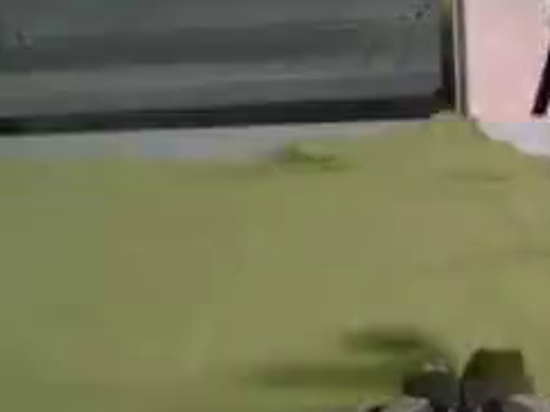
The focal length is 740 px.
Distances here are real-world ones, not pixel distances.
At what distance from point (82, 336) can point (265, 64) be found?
2.781 ft

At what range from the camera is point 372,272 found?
1.338ft

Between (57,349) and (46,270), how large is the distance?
3.82 inches

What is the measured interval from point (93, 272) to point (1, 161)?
26.0cm

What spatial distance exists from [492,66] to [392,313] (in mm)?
1117

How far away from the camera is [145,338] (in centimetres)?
38.5

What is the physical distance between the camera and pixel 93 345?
0.386 metres

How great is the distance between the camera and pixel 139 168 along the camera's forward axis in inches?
24.31

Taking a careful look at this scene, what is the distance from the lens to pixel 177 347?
0.371m

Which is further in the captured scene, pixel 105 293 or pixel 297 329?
pixel 105 293

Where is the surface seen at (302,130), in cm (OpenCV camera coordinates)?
(2.7, -6.8, 67.4)

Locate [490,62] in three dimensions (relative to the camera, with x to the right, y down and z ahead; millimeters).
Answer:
(410, -276, 1370)

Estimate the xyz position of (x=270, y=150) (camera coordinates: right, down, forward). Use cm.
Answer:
(-0.1, -4.5, 61.6)

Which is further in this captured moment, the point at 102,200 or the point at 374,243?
the point at 102,200

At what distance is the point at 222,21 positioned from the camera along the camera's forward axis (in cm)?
146.2

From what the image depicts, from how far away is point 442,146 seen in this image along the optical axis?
57.4 centimetres

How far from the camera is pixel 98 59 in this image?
53.27 inches

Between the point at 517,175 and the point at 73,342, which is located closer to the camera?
the point at 73,342

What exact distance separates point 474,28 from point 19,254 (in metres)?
1.060

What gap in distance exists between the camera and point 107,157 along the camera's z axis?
2.188ft

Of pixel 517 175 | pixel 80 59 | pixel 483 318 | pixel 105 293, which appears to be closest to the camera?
pixel 483 318

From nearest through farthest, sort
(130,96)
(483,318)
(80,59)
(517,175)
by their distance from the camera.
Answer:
(483,318) < (517,175) < (130,96) < (80,59)

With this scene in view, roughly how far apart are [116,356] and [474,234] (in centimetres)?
20.7
